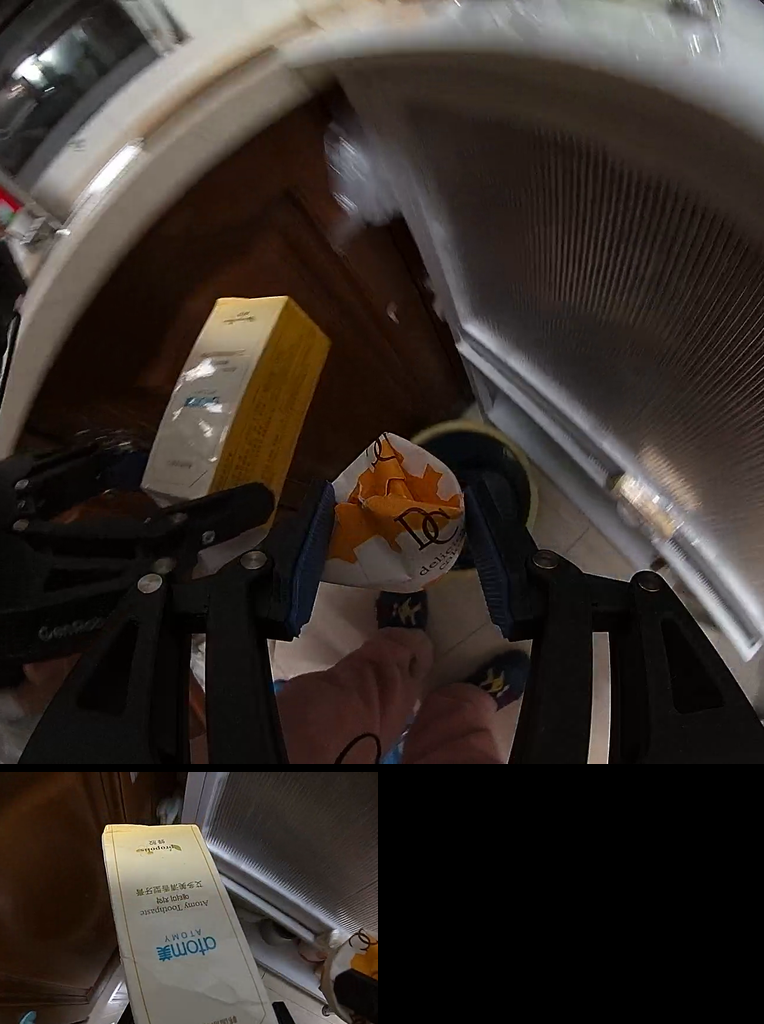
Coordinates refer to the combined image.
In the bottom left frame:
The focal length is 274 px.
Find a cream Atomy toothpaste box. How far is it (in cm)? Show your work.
Position in the image: (185, 947)
Edges: (122, 958), (240, 926)
Size in pixels = √((240 − 122)² + (958 − 926)²) = 122 px
Actual size ≈ 4.5 cm
Distance from the camera = focal length × actual size / size in pixels = 274 × 4.5 / 122 = 10.1 cm
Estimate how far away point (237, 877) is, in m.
0.402
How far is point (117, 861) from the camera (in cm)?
10.8
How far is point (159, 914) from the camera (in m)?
0.099
